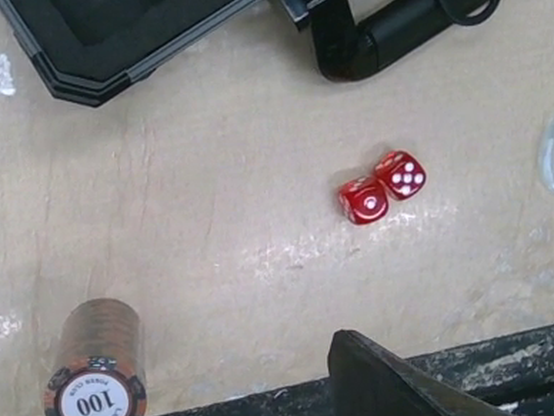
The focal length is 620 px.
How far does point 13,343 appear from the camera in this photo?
28.1 centimetres

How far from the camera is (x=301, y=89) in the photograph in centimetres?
29.3

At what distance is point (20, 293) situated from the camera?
277 mm

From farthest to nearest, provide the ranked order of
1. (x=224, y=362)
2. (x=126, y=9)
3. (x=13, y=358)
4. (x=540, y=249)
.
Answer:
(x=540, y=249) > (x=224, y=362) > (x=13, y=358) > (x=126, y=9)

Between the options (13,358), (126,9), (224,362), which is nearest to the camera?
(126,9)

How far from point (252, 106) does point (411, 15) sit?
7.8cm

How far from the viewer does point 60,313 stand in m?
0.285

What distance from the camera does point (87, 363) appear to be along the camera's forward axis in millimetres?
225

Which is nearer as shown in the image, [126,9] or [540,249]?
[126,9]

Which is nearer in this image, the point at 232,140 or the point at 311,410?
the point at 232,140

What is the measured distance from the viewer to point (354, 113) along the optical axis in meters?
0.302

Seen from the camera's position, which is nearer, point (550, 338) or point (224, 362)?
point (224, 362)

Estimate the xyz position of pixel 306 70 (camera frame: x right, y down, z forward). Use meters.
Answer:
(0.012, -0.063, 0.291)

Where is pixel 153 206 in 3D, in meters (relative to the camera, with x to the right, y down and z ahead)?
(-0.059, -0.001, 0.286)

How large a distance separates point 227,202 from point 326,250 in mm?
57

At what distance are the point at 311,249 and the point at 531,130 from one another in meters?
0.124

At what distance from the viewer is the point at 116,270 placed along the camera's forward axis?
0.943 ft

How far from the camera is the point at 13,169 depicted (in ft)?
0.870

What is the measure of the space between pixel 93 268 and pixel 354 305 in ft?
0.441

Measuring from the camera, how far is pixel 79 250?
0.921 ft

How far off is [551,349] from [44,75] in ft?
0.999

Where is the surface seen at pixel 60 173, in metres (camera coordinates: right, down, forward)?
(-0.099, -0.016, 0.271)

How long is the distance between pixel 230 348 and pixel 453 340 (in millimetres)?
122
